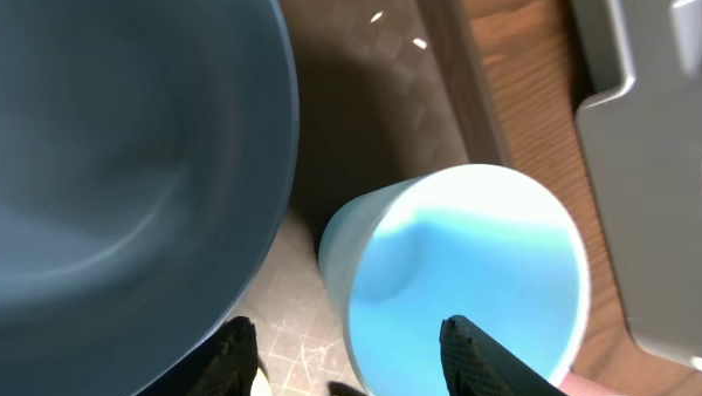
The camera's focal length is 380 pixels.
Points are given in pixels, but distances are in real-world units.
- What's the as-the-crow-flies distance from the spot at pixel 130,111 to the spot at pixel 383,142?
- About 11.1 cm
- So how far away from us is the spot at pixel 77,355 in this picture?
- About 12.9 cm
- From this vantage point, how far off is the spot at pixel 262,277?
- About 17.2 cm
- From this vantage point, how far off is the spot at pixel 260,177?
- About 13.3 cm
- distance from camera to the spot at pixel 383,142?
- About 18.7 cm
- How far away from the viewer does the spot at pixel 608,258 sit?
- About 23.2 cm
